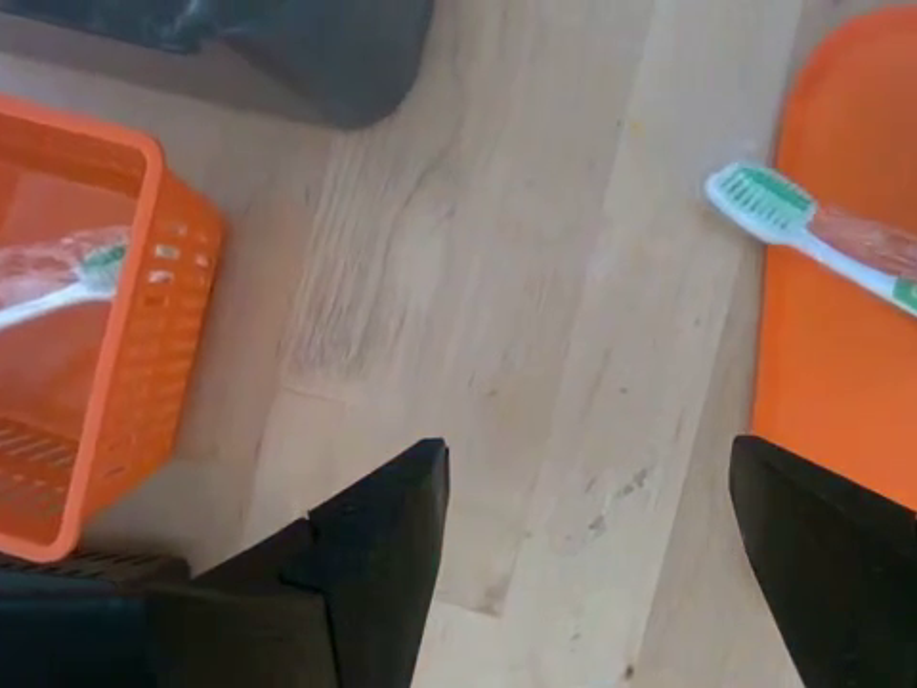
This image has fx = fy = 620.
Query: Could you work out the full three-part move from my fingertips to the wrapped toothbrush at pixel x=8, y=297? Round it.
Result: Left: 17 cm, then up: 1 cm, then forward: 8 cm.
